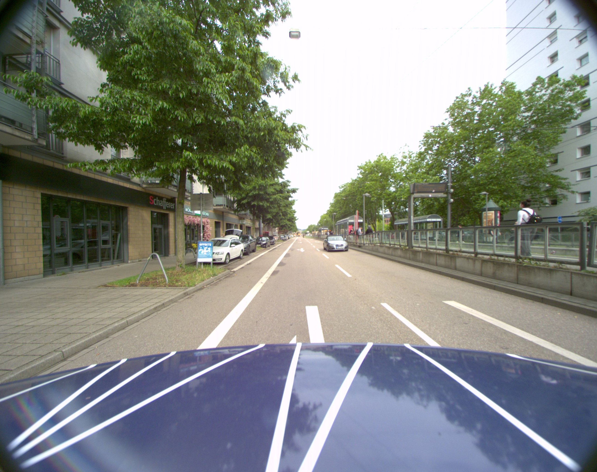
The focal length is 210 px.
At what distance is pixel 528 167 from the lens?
23741mm

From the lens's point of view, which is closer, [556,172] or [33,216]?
[33,216]

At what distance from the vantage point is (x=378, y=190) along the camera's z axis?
40.3m

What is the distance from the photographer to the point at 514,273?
5.16 meters

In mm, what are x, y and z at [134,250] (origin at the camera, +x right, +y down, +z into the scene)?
(-8905, 648, 11282)

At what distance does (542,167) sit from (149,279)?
130ft

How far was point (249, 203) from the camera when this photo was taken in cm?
2395

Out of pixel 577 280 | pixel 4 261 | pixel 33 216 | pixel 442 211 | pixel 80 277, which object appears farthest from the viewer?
pixel 442 211

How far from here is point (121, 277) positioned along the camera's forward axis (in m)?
8.22

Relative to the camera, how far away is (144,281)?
7245 mm

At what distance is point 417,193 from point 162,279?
36.3 ft

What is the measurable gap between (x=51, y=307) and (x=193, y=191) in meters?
14.6

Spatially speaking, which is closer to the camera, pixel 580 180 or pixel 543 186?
pixel 580 180

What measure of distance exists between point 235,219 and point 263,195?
8.94 metres

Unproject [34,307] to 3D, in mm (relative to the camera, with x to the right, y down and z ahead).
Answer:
(-6148, 1606, 4859)

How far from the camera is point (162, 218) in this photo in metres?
14.2

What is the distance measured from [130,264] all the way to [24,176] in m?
5.45

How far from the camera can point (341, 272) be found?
913 centimetres

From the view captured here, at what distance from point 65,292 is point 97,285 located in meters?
0.84

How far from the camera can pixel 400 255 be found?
36.0 feet

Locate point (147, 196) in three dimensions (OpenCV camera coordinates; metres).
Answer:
(-8.82, -2.41, 12.17)

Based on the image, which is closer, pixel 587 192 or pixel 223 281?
pixel 223 281

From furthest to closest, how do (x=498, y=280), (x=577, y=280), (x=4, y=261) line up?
(x=4, y=261), (x=498, y=280), (x=577, y=280)
